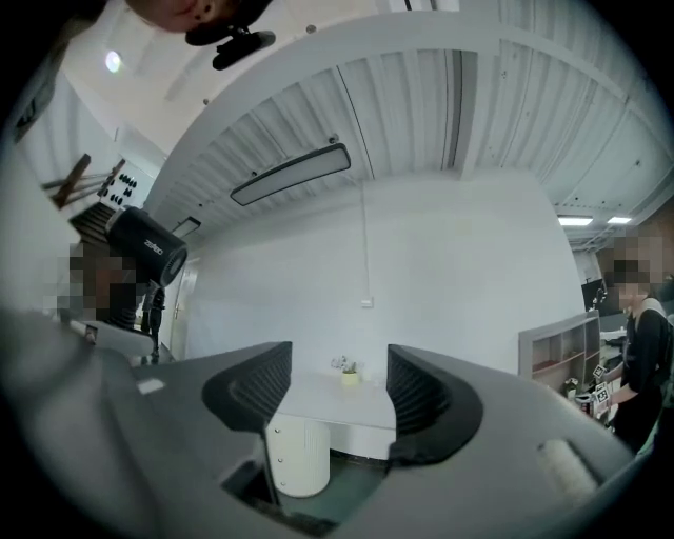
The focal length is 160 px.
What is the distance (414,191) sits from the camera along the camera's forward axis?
1.317m

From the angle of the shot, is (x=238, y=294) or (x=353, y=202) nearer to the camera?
(x=353, y=202)

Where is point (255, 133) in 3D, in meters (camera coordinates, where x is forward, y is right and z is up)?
(1.001, -0.716, 1.112)

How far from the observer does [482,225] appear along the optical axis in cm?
100.4

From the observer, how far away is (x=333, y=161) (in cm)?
98.0

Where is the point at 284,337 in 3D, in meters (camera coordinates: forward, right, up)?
(1.313, -0.505, -0.642)

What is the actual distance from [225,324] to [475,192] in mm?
3008

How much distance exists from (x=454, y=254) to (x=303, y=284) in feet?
4.165

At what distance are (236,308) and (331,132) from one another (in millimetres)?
2052

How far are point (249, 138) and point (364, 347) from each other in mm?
1948

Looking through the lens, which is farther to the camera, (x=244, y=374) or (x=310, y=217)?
(x=310, y=217)

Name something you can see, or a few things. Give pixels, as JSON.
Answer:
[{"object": "shelves", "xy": [565, 354]}]

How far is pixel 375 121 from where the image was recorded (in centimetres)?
94.9

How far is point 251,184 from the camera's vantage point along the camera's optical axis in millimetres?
1150

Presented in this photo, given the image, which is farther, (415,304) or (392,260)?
(392,260)

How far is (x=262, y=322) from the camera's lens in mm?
1450

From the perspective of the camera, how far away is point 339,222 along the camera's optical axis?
1496 millimetres

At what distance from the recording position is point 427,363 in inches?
2.41
